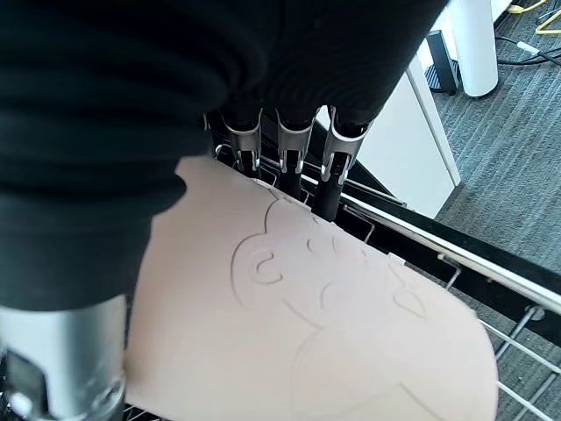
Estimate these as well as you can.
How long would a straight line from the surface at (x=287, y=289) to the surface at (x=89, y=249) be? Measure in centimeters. approximately 5.7 cm
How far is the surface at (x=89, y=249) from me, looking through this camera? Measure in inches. approximately 2.1 in
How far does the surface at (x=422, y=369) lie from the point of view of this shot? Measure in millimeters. approximately 91 mm
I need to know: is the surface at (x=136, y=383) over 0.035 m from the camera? yep
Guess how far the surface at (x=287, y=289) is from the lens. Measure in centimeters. approximately 9.1 cm
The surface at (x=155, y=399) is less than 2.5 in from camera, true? nope
